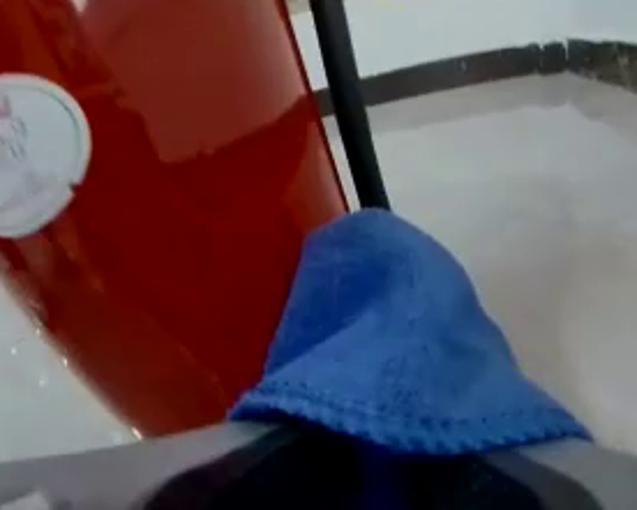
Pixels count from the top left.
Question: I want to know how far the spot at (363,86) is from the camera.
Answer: about 101.1 cm

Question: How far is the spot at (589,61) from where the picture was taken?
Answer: about 57.6 cm

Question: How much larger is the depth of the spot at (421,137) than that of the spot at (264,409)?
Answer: about 47.7 cm

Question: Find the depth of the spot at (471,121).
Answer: about 54.3 cm

